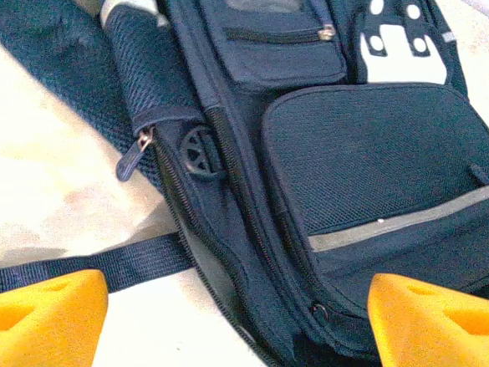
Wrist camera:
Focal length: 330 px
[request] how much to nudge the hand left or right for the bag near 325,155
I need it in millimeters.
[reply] Right 58 mm.
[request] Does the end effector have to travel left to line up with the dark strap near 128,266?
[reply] Yep.
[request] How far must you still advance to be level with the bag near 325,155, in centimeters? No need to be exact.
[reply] 13 cm.
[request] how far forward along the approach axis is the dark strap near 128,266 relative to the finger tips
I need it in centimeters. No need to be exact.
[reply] 8 cm.
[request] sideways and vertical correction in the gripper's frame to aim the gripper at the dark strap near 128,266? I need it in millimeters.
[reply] Left 64 mm and down 64 mm.
